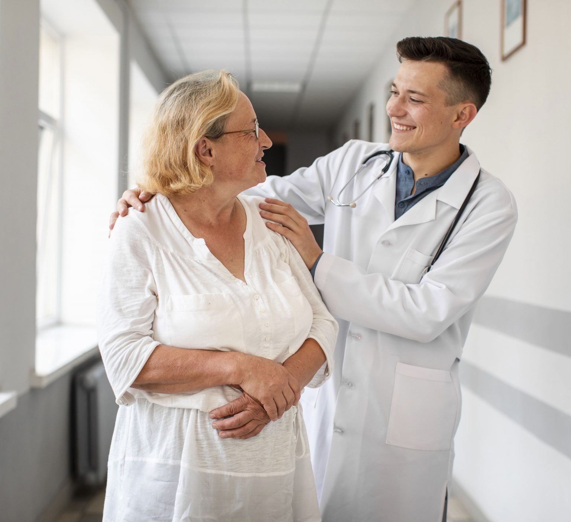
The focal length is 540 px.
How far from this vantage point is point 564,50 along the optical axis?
2.00 m

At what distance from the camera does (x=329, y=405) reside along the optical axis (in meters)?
1.82

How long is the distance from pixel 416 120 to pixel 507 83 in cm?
123

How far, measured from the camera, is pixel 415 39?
167cm

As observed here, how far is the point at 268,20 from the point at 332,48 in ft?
3.04

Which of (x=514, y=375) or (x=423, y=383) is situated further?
(x=514, y=375)

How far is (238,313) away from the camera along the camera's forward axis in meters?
1.26

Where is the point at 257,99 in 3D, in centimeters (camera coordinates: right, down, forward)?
(-38, -225, 753)

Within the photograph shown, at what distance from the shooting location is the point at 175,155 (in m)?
1.37

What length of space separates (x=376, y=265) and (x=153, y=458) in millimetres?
860

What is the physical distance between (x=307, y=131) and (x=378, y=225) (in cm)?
840

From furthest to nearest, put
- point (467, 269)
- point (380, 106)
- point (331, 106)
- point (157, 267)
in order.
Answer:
point (331, 106) > point (380, 106) > point (467, 269) > point (157, 267)

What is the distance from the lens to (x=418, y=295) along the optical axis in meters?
1.51

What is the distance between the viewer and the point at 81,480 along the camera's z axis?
10.6 feet

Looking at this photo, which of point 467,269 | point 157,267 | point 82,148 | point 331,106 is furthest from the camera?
point 331,106

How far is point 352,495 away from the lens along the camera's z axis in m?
1.70

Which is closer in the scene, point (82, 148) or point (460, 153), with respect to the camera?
point (460, 153)

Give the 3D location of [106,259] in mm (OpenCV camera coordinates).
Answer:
(-408, -3, 1237)

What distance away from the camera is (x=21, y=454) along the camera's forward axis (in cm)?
252

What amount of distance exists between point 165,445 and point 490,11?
2.64m

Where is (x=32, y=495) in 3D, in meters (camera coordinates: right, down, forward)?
(-1.23, 1.14, 2.65)

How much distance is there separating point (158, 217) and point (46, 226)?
2912 millimetres

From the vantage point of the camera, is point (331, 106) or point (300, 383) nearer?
point (300, 383)
